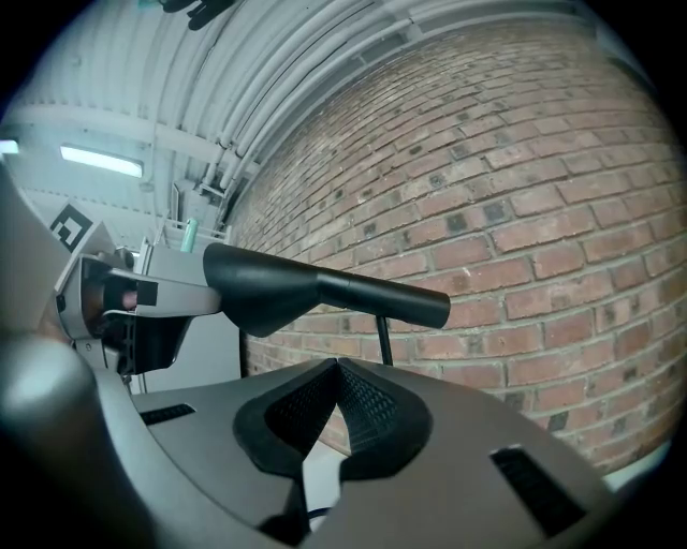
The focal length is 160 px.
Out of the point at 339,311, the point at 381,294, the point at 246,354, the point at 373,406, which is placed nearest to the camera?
the point at 373,406

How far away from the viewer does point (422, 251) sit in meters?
0.31

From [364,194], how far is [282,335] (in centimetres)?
56.9

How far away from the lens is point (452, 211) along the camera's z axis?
28.0cm

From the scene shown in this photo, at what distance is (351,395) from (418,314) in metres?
0.10

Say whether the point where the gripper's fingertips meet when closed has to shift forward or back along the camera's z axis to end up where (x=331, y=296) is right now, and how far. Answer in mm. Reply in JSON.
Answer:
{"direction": "forward", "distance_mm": 62}

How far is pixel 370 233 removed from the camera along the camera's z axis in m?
0.40

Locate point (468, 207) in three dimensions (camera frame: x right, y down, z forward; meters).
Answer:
(0.249, -0.138, 0.259)

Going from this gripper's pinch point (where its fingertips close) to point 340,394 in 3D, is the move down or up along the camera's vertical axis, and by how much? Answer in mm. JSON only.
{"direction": "down", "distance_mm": 28}

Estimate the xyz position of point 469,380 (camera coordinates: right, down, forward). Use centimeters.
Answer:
(22.8, 18.6, 21.7)

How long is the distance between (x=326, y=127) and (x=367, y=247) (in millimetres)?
740

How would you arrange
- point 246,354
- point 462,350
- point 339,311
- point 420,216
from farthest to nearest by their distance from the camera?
point 246,354, point 339,311, point 420,216, point 462,350

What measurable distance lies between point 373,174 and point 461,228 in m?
0.29

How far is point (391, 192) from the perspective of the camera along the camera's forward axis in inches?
14.84

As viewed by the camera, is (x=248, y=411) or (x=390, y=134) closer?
(x=248, y=411)

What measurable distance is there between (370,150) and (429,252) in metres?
0.39

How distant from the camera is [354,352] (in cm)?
37.9

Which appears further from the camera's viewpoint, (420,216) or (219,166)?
(219,166)

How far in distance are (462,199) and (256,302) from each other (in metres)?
0.40

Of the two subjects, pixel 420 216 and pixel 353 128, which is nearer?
pixel 420 216

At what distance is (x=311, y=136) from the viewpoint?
0.72m

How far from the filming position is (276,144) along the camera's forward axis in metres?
1.14

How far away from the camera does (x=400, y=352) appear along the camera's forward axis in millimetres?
310

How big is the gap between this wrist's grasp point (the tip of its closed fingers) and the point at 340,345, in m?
0.33

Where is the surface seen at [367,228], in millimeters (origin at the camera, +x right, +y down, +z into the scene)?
(65, -126, 409)

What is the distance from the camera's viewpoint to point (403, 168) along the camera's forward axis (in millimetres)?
361

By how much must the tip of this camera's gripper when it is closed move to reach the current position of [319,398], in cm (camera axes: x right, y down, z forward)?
(-0.7, 2.0, -2.3)
